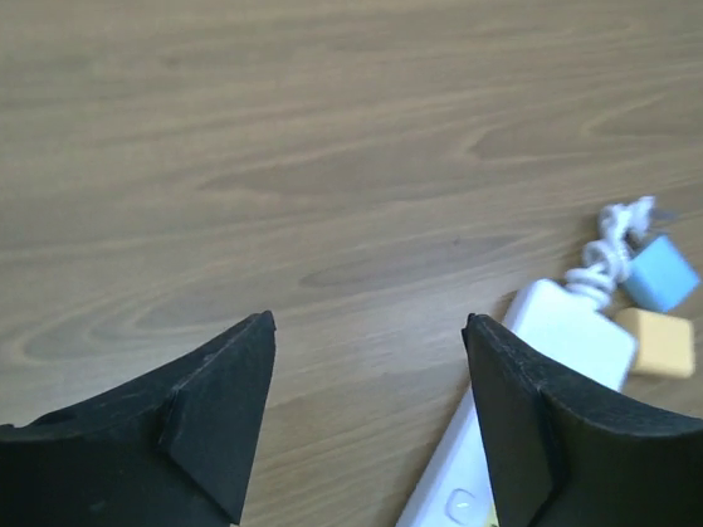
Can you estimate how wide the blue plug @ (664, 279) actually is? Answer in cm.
5
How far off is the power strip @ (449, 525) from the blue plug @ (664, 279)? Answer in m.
0.22
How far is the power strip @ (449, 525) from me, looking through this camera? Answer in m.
0.26
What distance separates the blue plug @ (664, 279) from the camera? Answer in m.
0.34
